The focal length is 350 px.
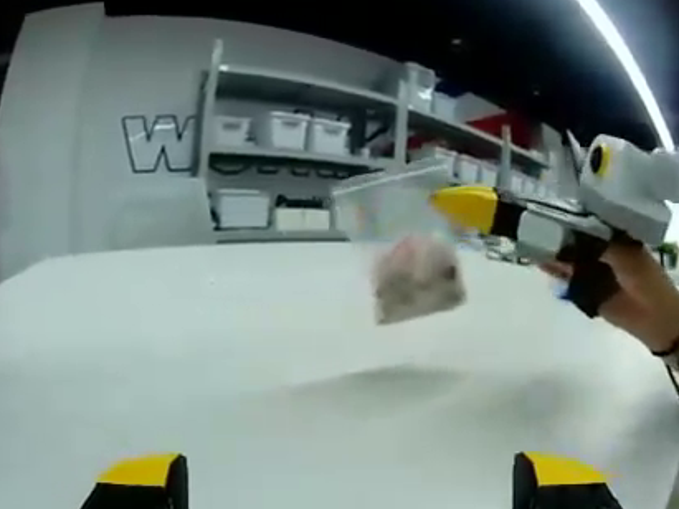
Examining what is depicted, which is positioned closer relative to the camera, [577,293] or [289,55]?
[577,293]

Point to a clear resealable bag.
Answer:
(412, 265)

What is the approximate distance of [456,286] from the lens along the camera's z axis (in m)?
0.241

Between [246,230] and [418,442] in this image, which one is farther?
[246,230]

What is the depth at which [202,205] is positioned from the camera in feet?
4.631

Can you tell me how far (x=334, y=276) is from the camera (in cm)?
66.5

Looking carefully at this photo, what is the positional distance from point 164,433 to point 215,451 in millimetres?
37

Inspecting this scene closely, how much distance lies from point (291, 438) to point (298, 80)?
257.3 centimetres

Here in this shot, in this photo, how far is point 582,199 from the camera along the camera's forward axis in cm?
22.9

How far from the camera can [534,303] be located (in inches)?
21.11

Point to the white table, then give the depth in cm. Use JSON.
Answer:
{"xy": [309, 456], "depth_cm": 16.1}

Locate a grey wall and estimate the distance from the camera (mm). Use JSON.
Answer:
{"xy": [78, 141], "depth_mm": 2033}

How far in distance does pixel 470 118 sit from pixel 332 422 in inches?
175.97

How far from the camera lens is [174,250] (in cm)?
98.5

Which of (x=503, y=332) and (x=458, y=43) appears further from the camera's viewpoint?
(x=458, y=43)

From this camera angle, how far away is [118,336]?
0.988 feet

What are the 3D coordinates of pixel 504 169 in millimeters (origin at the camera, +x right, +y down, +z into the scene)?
(1724, -953, 3353)

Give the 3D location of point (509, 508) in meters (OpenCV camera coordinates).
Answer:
(0.081, 0.115, 0.117)

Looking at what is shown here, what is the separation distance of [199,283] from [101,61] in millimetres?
2779

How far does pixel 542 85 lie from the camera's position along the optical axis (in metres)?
3.479
